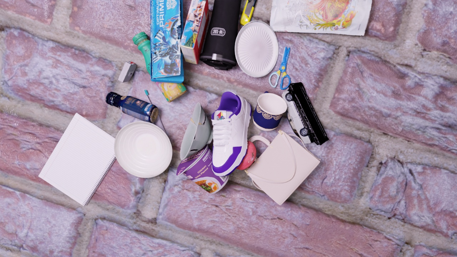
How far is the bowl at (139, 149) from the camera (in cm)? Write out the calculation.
Edges: (113, 149), (172, 149)
Real size ≈ 17.7 cm
Size in the image = 172 − 113 = 59 px
Focal length ≈ 330 px
Distance = focal length × real size / size in the image = 330 × 17.7 / 59 = 99.0 cm
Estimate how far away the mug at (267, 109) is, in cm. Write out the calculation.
Edges: (274, 93), (263, 130)
Real size ≈ 11.3 cm
Size in the image = √((274 − 263)² + (130 − 93)²) = 39 px
Distance = focal length × real size / size in the image = 330 × 11.3 / 39 = 95.6 cm
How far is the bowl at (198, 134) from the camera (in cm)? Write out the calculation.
Edges: (201, 106), (181, 159)
Real size ≈ 16.2 cm
Size in the image = √((201 − 181)² + (159 − 106)²) = 57 px
Distance = focal length × real size / size in the image = 330 × 16.2 / 57 = 93.8 cm
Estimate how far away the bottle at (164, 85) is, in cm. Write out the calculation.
Edges: (137, 33), (182, 94)
Real size ≈ 22.0 cm
Size in the image = √((182 − 137)² + (94 − 33)²) = 76 px
Distance = focal length × real size / size in the image = 330 × 22.0 / 76 = 95.5 cm
